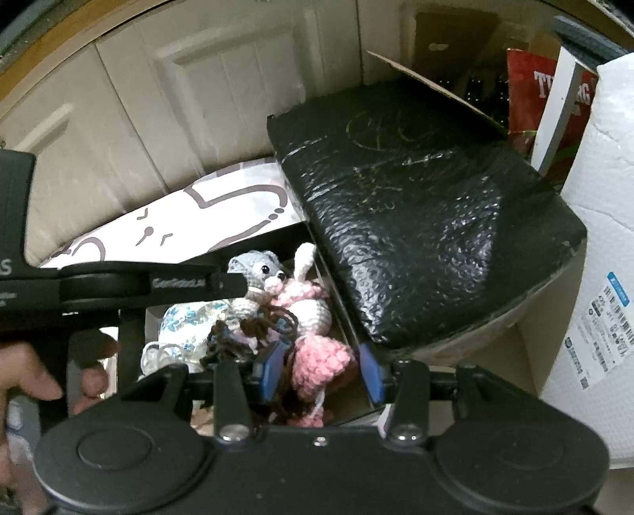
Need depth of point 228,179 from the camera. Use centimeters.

41.8 cm

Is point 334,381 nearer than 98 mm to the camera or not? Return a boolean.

false

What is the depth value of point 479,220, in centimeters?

22.1 cm

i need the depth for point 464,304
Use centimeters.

19.6 cm

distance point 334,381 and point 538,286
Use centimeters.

18.6 cm

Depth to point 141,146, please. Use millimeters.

353 mm

